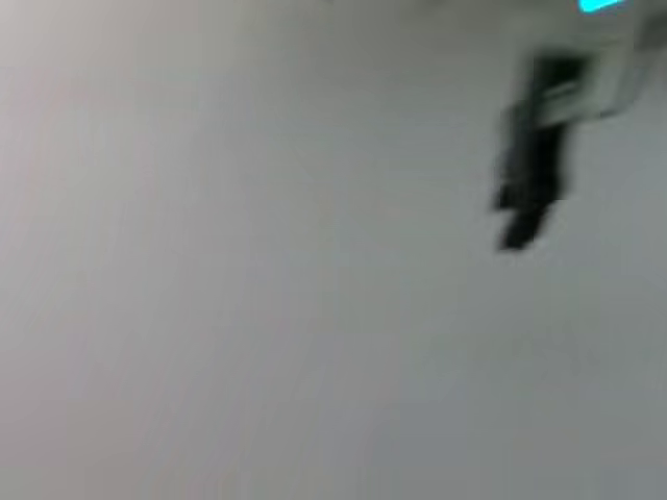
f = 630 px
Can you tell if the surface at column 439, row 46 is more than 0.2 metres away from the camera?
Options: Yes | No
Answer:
Yes
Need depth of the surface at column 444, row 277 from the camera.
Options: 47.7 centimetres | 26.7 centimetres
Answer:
47.7 centimetres
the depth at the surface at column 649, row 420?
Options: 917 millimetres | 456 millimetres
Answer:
456 millimetres
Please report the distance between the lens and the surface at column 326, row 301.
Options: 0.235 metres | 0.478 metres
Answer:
0.478 metres
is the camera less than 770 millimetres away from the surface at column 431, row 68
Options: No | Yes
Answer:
Yes
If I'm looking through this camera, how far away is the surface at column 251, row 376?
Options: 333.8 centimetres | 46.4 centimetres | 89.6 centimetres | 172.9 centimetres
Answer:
46.4 centimetres
